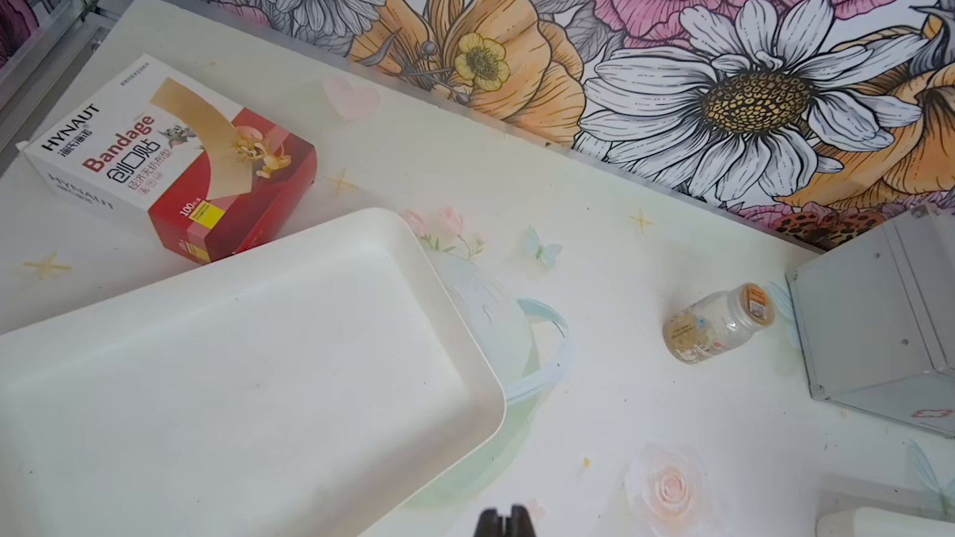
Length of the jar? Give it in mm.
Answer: The real-world length of the jar comes to approximately 103 mm.
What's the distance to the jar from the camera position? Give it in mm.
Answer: The jar is at a depth of 400 mm.
